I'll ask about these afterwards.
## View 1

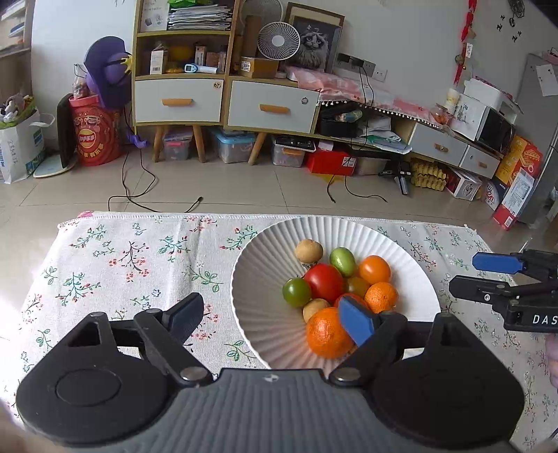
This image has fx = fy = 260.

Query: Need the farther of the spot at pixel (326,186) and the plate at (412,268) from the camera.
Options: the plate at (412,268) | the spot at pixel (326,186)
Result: the spot at pixel (326,186)
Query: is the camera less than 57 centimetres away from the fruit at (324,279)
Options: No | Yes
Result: Yes
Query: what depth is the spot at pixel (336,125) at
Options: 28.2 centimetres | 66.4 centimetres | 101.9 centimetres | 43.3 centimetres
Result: 101.9 centimetres
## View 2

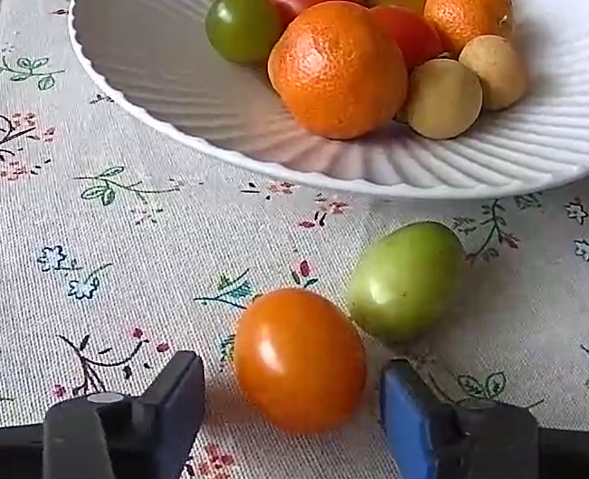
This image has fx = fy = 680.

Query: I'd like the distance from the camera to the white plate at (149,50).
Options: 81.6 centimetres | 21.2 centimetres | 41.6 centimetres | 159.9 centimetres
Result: 21.2 centimetres
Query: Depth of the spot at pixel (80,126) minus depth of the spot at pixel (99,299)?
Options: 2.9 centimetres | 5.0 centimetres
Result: 5.0 centimetres
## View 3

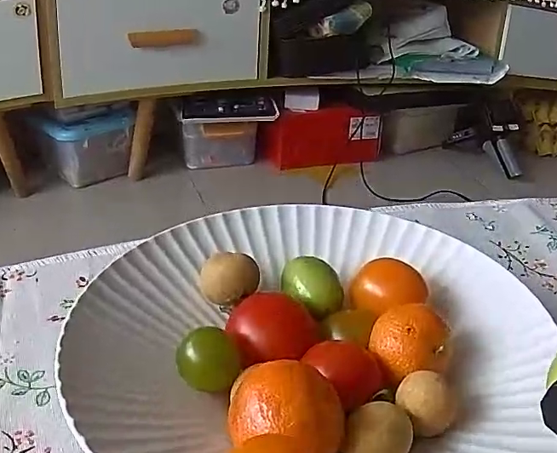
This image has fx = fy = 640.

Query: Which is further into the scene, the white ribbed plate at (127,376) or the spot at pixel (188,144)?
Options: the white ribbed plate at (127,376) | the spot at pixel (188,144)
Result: the spot at pixel (188,144)
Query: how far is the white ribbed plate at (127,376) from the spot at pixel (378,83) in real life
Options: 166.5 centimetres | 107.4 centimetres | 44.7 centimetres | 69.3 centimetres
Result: 107.4 centimetres
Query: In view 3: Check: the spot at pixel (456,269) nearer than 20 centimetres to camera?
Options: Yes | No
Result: No
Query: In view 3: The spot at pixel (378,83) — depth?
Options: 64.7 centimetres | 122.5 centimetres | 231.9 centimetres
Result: 122.5 centimetres
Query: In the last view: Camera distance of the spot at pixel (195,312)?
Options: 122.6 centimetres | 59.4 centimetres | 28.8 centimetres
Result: 28.8 centimetres
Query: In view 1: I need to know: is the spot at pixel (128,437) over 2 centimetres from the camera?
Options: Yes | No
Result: Yes
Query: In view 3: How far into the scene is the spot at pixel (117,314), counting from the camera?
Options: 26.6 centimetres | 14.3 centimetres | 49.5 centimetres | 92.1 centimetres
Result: 26.6 centimetres
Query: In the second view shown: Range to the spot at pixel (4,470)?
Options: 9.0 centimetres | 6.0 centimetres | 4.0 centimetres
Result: 9.0 centimetres
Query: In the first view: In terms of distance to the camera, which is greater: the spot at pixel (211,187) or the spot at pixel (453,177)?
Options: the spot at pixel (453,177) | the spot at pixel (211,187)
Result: the spot at pixel (453,177)
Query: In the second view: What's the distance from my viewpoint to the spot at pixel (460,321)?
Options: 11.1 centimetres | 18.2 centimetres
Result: 18.2 centimetres
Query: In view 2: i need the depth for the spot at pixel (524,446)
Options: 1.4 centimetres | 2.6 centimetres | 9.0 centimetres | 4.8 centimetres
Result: 9.0 centimetres
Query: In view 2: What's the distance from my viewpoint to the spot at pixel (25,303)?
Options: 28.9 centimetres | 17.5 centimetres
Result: 17.5 centimetres
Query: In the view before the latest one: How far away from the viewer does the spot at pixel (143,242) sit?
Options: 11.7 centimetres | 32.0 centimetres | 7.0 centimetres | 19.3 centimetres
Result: 19.3 centimetres
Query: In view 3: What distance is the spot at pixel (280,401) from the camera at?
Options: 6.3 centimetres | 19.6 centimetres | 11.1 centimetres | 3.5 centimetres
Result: 19.6 centimetres
